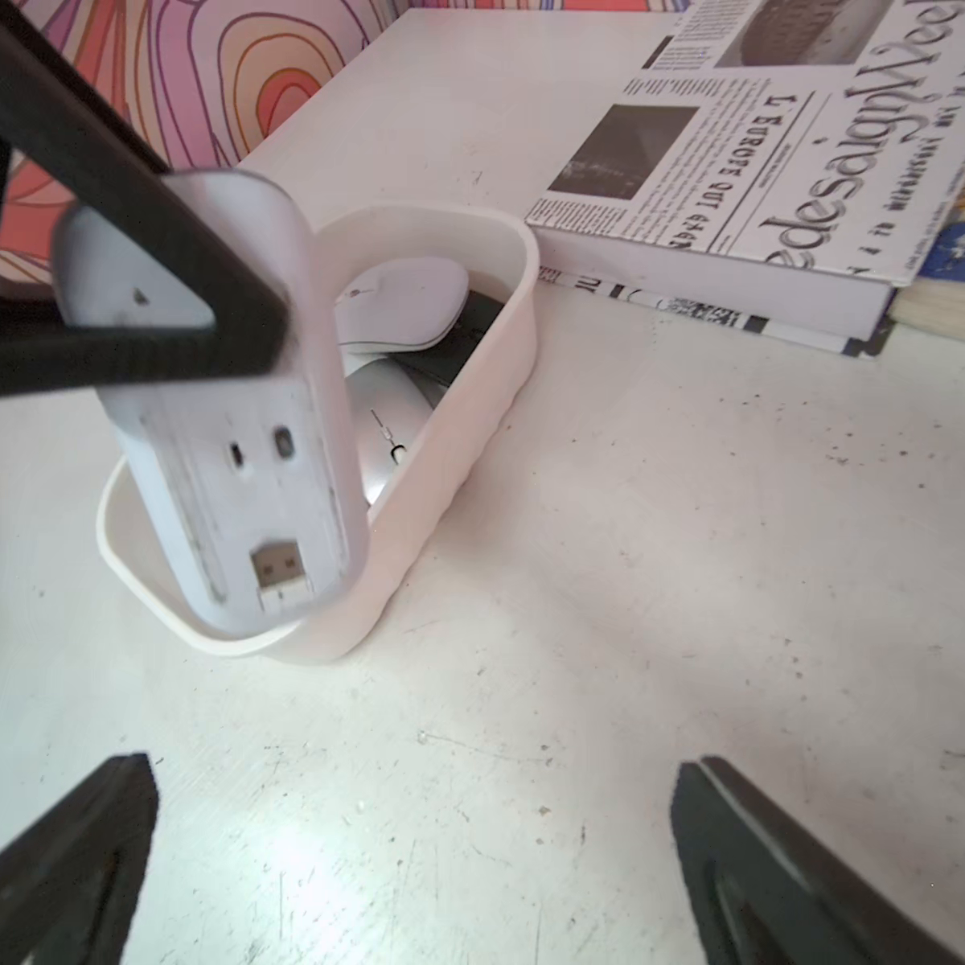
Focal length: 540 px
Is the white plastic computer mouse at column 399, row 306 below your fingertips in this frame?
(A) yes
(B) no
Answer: B
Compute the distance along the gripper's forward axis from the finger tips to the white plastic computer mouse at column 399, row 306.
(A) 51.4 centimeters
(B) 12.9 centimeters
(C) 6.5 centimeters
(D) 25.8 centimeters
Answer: D
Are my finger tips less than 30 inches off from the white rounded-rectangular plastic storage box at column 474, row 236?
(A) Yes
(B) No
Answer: A
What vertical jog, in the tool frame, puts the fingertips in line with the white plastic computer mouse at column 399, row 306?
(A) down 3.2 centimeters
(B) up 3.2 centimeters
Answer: B
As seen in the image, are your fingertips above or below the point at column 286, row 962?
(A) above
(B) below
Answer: A
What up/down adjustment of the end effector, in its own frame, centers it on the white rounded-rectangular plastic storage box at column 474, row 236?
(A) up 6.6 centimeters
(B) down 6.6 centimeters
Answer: A
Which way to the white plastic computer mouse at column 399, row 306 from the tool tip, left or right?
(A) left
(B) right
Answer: A
